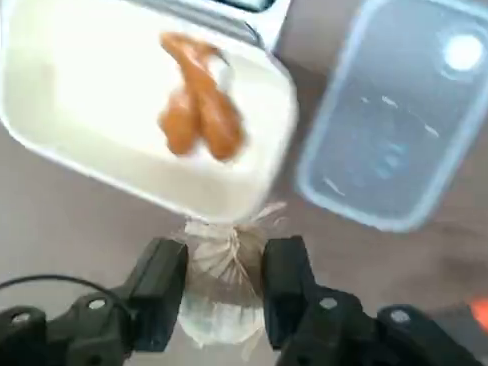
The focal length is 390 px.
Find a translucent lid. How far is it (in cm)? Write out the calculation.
Pixel: (427, 58)
Endpoints: (332, 78), (474, 136)
Apparent size = sqrt((474 - 332)^2 + (136 - 78)^2) = 153 px
Actual size: about 11.9 cm
Depth = focal length * actual size / apparent size = 390 * 11.9 / 153 = 30.3 cm
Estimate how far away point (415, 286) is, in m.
0.351
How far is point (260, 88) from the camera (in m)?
0.257
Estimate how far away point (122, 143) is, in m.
0.304
